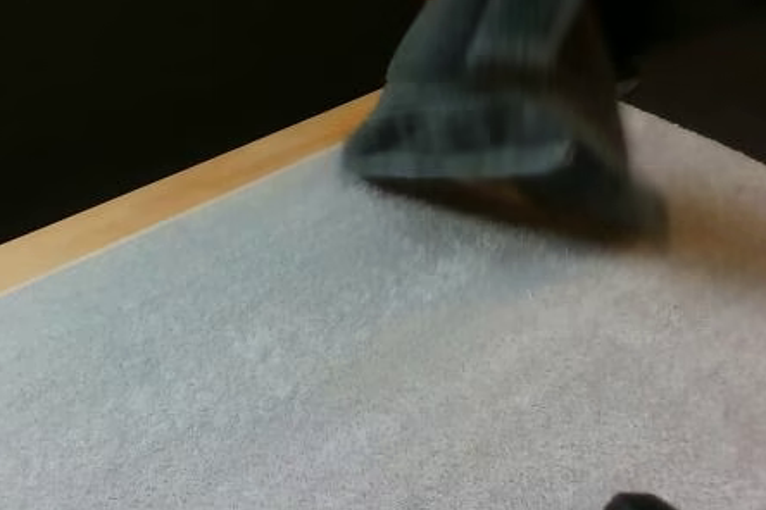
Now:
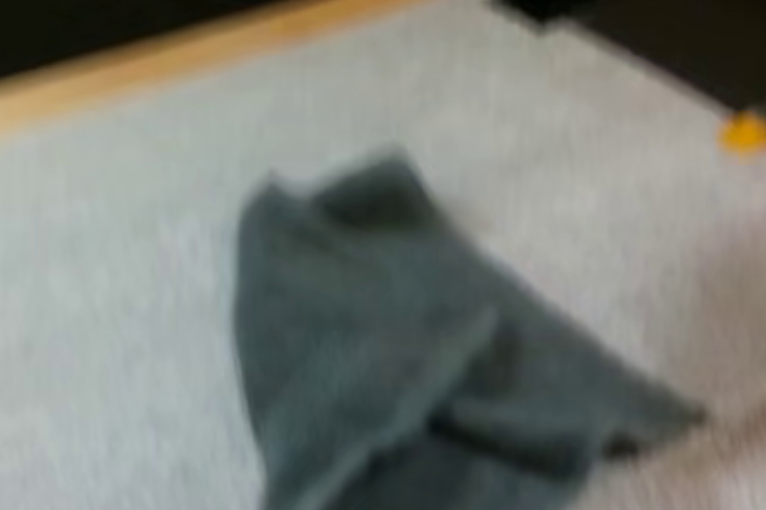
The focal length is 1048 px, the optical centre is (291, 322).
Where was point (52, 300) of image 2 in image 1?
[134, 421]
